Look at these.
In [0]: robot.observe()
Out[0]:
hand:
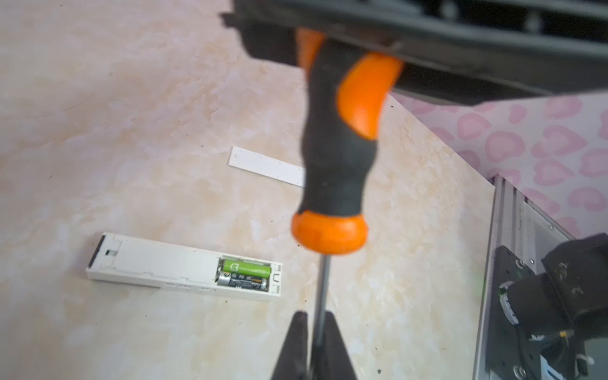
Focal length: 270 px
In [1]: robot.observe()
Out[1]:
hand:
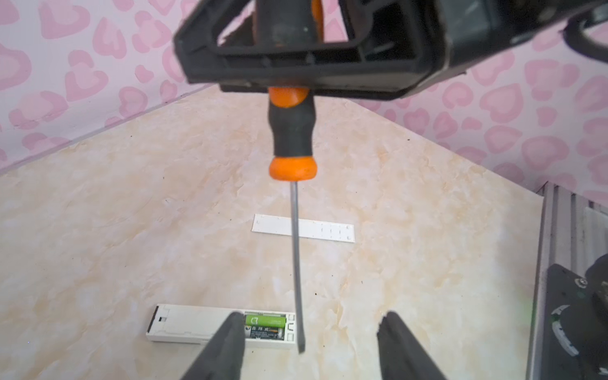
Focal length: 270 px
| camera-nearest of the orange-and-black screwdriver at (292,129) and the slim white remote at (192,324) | orange-and-black screwdriver |
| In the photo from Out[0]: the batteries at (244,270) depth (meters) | 0.25 |
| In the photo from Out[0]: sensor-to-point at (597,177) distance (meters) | 0.51 |
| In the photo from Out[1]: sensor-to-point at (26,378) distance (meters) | 0.28 |
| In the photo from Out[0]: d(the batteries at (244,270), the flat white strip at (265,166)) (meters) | 0.13 |
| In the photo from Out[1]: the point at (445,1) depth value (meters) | 0.06 |
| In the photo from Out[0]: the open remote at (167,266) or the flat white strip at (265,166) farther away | flat white strip |
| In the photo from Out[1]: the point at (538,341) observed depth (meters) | 0.34 |
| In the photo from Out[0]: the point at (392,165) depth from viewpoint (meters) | 0.46 |
